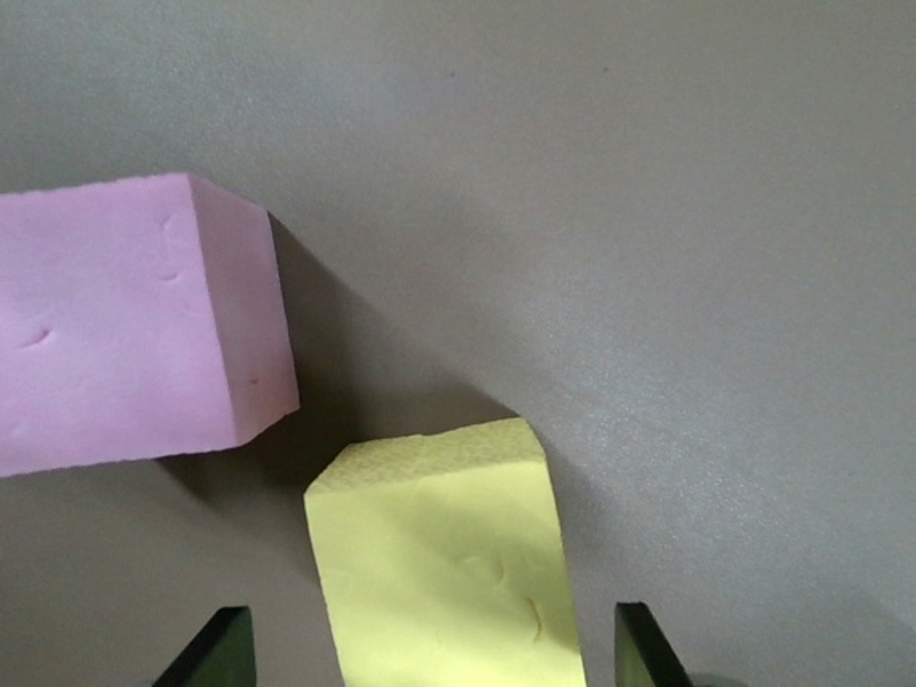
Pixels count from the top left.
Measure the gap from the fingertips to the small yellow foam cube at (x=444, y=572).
2.2 centimeters
